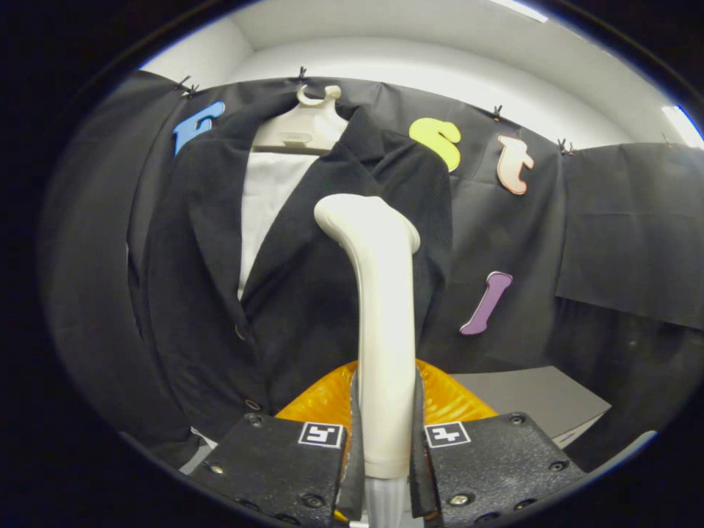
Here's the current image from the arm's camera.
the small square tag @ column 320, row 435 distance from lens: 2.3 inches
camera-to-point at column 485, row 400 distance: 14.4 inches
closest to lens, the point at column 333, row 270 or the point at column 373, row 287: the point at column 373, row 287
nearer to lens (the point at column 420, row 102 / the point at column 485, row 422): the point at column 485, row 422
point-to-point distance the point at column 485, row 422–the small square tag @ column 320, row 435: 2.3 inches
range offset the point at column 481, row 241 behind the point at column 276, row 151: 19.0 inches
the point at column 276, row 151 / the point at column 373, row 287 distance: 9.2 inches
